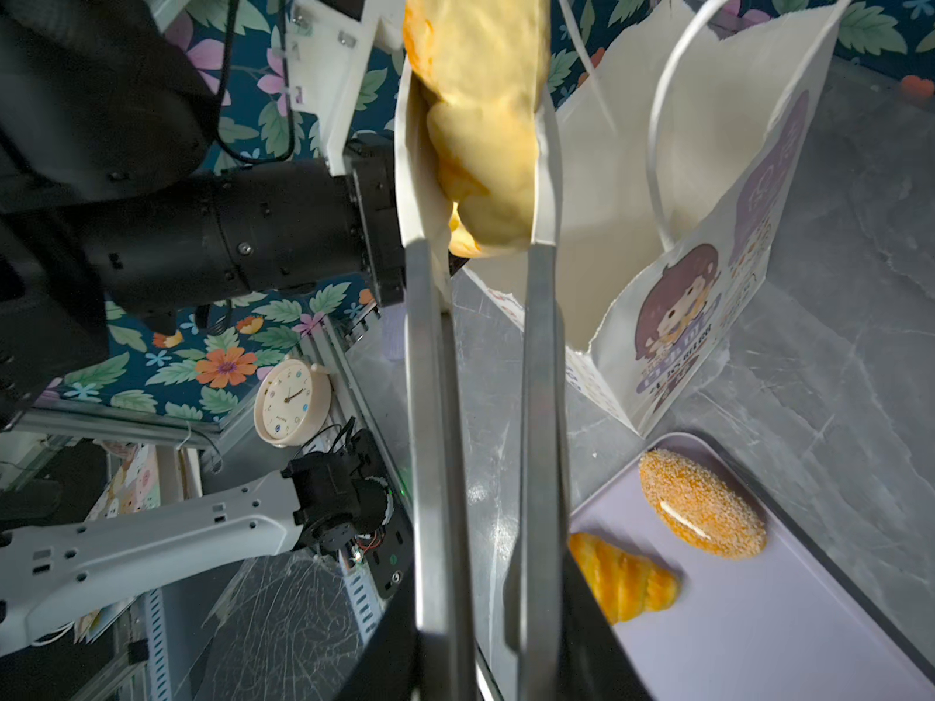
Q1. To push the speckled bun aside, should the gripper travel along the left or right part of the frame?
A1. Right

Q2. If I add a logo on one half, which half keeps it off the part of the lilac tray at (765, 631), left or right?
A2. Left

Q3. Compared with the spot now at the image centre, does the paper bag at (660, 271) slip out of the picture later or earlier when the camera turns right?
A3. Later

